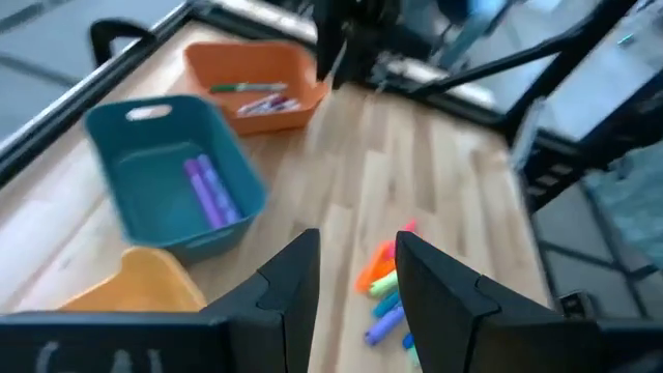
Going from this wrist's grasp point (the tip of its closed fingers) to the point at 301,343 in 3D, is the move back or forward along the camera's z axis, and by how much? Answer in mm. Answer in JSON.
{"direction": "back", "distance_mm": 36}

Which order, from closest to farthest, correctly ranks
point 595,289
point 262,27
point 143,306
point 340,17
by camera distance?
point 143,306 < point 340,17 < point 262,27 < point 595,289

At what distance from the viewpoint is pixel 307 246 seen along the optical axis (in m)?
0.091

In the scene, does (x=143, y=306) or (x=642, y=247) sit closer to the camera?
(x=143, y=306)

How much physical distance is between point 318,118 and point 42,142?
394mm

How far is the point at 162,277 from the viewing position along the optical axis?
313 mm

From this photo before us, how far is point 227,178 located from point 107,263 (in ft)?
0.537

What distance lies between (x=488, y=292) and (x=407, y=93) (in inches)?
28.21

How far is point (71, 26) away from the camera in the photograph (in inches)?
76.82

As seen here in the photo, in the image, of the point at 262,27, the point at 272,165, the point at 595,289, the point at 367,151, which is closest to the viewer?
the point at 272,165

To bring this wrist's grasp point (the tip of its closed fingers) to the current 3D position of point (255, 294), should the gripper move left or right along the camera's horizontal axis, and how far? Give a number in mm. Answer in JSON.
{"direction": "left", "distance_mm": 25}

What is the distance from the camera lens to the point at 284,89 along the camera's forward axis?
2.029 ft

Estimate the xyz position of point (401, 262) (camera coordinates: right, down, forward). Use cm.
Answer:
(2.0, 2.2, 10.0)

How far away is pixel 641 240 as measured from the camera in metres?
2.069

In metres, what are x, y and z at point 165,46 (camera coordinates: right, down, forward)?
(-0.308, -0.262, 0.608)

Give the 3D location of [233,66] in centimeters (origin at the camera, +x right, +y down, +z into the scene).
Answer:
(-16.7, -20.5, 56.0)

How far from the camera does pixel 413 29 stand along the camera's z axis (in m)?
0.354

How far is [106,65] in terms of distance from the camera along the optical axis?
520mm

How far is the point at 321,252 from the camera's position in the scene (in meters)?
0.441

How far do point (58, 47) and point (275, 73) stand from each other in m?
1.933

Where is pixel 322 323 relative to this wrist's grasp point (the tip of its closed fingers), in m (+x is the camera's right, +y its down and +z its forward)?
(-0.023, 0.135, 0.273)

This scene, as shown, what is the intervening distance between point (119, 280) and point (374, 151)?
0.428 meters

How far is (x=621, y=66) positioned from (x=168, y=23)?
497.4 centimetres

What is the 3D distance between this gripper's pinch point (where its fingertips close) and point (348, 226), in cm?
37.3

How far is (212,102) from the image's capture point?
43.6cm

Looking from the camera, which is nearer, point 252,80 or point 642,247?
point 252,80

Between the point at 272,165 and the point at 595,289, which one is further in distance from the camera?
the point at 595,289
